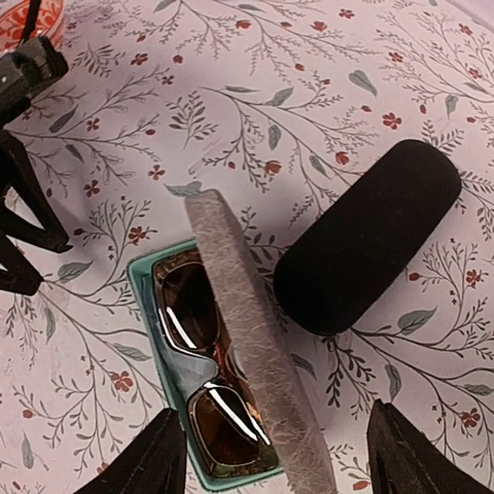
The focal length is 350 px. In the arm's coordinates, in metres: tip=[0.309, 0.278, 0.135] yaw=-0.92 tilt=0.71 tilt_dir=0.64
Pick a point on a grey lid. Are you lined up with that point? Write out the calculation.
Grey lid: at (244, 304)
Spot straight below the gripper: (275, 400)
Offset right in the image ~ -0.013 m
Offset up in the image ~ 0.041 m
Image right, in the arm's axes = (cos(yaw), sin(yaw)) = (cos(-0.92), sin(-0.92)) = (0.606, -0.796)
Image up, in the arm's axes = (-sin(yaw), cos(yaw)) = (0.796, 0.606)
Move = offset right * image right + offset up * image up = -0.013 * (0.606, -0.796) + 0.041 * (0.796, 0.606) = (0.025, 0.035) m
Target = tip + move = (0.309, 0.278) + (0.025, 0.035) = (0.334, 0.313) m
Distance to move = sqrt(0.025**2 + 0.035**2) = 0.043 m
Lined up (within 0.02 m)? 0.043 >= 0.02, so no
